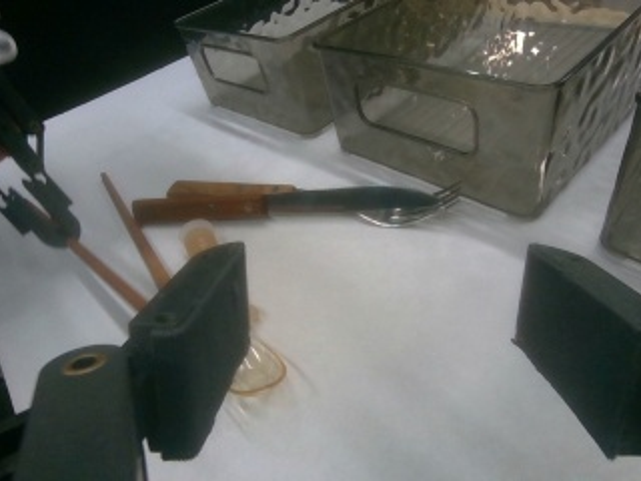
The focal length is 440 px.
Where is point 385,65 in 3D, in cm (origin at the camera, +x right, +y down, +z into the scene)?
(3.5, -9.4, 23.0)

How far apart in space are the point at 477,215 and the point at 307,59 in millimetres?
162

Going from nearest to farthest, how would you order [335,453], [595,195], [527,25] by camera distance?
1. [335,453]
2. [595,195]
3. [527,25]

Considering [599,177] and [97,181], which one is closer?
[599,177]

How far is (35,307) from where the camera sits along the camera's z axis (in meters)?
0.267

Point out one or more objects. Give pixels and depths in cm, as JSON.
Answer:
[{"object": "spoon", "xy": [255, 365], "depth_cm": 20.1}, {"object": "bins", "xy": [479, 61], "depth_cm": 36.6}]

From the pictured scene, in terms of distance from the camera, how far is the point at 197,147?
14.53 inches

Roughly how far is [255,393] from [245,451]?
0.025 metres

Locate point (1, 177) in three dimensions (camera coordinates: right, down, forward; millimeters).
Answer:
(-286, -57, 404)

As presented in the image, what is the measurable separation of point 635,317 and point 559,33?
399mm

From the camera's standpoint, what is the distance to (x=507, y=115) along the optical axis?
0.193 meters

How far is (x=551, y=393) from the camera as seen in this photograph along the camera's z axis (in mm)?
161

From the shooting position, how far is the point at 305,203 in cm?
26.7

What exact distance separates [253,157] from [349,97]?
99mm

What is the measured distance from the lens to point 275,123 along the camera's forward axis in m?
0.358

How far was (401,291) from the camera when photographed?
213 millimetres

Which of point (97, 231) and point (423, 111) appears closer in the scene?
point (423, 111)

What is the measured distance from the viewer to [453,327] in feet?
0.630
